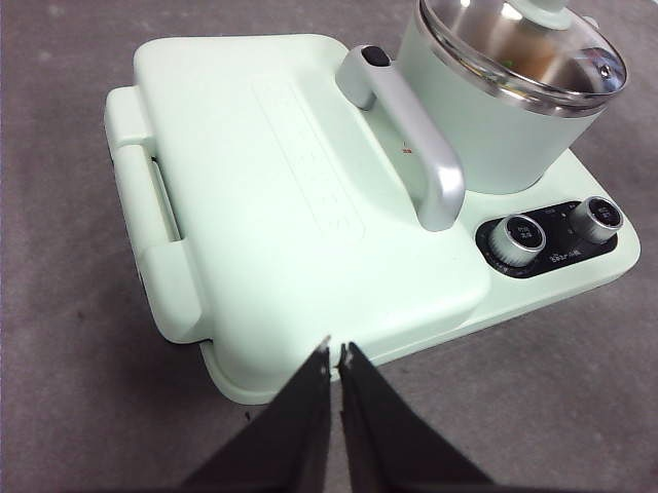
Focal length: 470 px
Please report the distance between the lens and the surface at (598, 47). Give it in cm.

34.1 cm

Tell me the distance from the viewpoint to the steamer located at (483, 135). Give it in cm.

32.4 cm

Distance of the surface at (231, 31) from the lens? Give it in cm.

50.2 cm

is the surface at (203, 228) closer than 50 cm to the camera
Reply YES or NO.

YES

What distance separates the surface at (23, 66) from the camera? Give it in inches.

15.8 in

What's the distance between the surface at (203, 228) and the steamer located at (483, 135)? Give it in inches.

7.9 in

